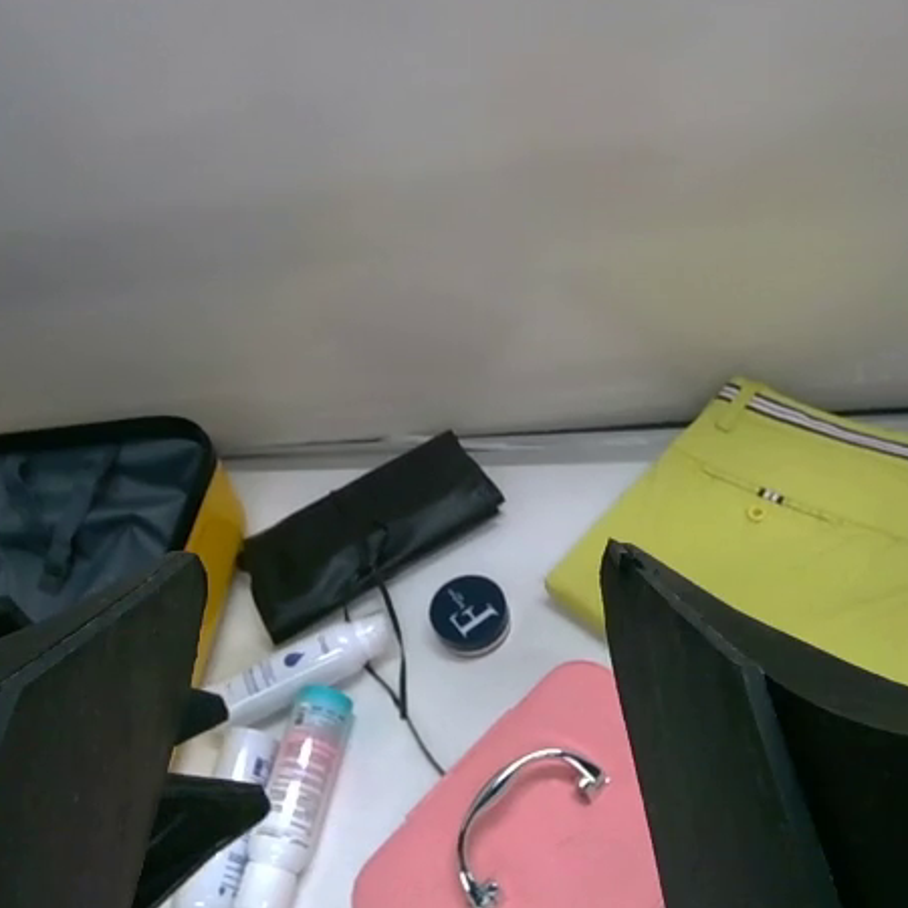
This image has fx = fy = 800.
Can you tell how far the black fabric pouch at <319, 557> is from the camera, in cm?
71

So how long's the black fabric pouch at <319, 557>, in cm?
23

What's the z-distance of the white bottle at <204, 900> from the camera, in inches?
21

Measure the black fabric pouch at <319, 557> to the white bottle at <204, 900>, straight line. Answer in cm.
28

